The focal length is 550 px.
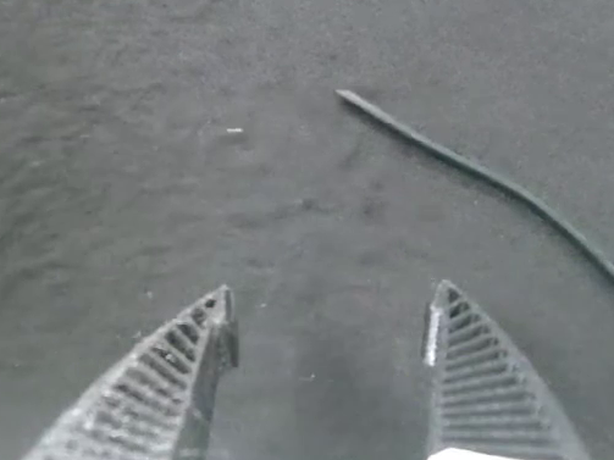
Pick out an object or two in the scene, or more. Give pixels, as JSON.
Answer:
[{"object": "thin black cable", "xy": [490, 179]}]

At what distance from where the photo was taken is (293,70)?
18.5 centimetres

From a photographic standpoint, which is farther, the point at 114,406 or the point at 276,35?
the point at 276,35

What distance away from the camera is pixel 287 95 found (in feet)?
0.59

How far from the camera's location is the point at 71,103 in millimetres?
176

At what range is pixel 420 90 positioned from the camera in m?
0.18

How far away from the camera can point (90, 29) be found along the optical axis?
18.6 centimetres

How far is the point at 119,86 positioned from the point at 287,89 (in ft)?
0.18

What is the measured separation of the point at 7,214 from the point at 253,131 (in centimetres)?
7.8

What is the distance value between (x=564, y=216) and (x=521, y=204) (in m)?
0.01

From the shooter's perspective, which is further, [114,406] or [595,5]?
[595,5]

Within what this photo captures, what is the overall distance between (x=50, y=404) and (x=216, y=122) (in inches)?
3.74

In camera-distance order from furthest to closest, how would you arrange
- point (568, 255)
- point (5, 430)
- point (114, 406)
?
point (568, 255) → point (5, 430) → point (114, 406)

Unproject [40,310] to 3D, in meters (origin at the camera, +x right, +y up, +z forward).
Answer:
(-0.075, -0.023, 0.153)

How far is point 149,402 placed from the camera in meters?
0.09

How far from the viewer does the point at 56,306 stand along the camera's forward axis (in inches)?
6.07

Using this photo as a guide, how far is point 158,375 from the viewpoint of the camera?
9.8cm

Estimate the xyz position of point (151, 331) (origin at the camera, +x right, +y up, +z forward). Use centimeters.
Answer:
(-4.3, -2.8, 15.3)
